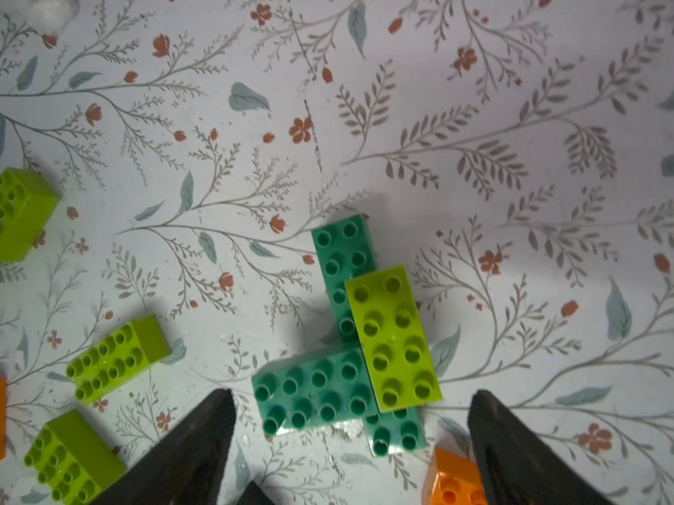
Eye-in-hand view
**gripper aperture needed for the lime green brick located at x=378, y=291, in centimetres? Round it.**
3

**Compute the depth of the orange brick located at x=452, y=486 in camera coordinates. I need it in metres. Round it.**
0.15

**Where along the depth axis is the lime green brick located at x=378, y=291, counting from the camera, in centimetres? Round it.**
14

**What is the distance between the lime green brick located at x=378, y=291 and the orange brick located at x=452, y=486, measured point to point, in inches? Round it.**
4

